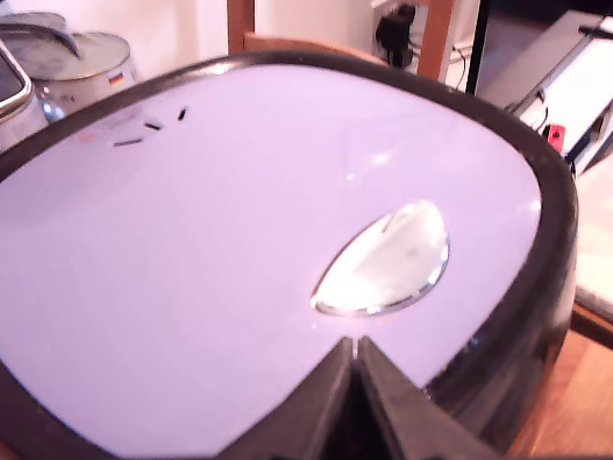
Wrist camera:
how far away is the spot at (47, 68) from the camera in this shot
47.3 centimeters.
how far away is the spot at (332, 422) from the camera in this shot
9.2 centimeters.
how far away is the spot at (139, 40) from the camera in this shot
75.9 centimeters.
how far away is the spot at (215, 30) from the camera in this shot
85.6 centimeters.
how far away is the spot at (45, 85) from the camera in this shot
46.7 centimeters.
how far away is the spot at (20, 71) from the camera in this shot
45.2 centimeters.
